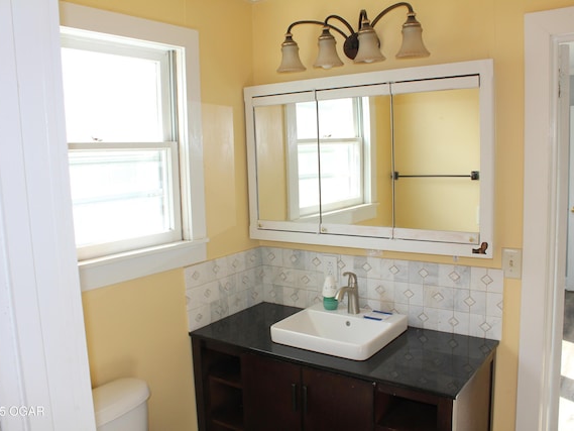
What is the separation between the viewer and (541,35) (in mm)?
1971

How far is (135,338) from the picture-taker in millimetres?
2209

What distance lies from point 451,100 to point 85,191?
60.1 inches

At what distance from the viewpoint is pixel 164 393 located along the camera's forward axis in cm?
236

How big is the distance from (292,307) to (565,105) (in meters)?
1.62

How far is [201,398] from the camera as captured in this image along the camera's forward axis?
8.18 ft

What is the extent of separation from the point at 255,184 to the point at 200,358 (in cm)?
92

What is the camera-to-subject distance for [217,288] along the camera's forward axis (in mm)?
2587

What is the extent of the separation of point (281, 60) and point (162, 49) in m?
0.58

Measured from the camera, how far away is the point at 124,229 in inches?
85.7

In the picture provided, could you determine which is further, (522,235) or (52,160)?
(522,235)

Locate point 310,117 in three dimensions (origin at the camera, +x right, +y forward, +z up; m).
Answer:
(0.11, 2.52, 0.48)

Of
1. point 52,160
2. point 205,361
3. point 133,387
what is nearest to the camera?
point 52,160

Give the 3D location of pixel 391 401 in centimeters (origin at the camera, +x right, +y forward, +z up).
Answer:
(43, 208, -76)

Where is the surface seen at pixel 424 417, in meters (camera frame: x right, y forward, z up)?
(0.54, 2.01, -0.80)

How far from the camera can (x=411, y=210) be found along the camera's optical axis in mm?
2269

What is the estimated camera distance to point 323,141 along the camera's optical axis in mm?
2500

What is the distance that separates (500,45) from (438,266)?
0.97 meters

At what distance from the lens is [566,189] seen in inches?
84.9

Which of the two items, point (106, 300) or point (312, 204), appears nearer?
point (106, 300)

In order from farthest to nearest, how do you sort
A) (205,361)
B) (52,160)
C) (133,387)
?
(205,361)
(133,387)
(52,160)

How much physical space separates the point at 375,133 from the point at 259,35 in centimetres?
89
